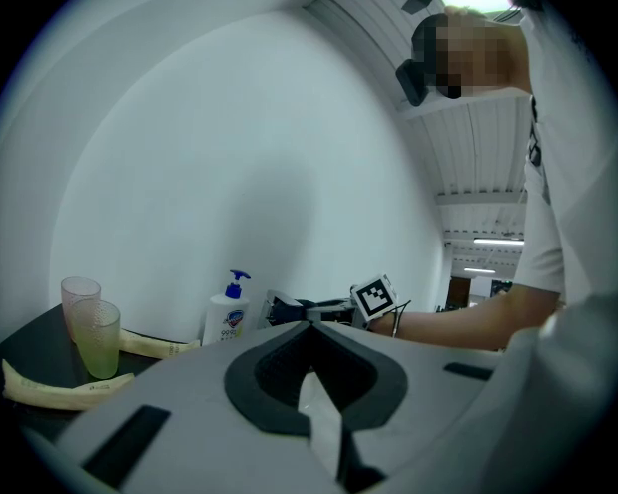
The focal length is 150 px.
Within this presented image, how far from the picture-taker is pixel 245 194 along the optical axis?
35.1 centimetres

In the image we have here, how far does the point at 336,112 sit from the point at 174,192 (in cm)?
72.9

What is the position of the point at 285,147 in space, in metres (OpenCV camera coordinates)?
(-0.073, -0.307, 0.410)

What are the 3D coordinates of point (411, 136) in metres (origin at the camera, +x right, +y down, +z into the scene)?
(1.309, -1.409, 1.435)

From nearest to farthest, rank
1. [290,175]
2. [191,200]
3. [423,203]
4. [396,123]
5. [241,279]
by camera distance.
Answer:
[191,200] → [241,279] → [290,175] → [396,123] → [423,203]

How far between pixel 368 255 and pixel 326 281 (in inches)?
11.82

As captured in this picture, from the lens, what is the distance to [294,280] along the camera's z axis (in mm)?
453

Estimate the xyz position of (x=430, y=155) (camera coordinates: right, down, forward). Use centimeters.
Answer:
(178.9, -134.7, 164.7)

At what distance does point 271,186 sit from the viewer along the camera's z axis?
1.286 ft

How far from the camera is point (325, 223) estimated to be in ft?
1.722

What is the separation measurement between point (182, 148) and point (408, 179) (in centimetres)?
156.7

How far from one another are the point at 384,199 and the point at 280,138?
0.687 metres

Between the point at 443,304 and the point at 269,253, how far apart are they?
197.17 inches

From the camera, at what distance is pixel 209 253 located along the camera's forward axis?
1.006 feet

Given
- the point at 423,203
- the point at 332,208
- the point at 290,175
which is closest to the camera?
the point at 290,175

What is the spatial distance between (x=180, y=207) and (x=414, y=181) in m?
1.834

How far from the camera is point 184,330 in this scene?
26.5 cm

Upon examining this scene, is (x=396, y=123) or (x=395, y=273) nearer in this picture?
(x=395, y=273)

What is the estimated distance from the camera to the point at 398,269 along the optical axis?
999 millimetres

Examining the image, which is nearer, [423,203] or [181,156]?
[181,156]

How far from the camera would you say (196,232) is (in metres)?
0.287

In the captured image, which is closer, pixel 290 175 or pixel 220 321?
pixel 220 321

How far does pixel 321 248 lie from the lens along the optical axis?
1.696 feet
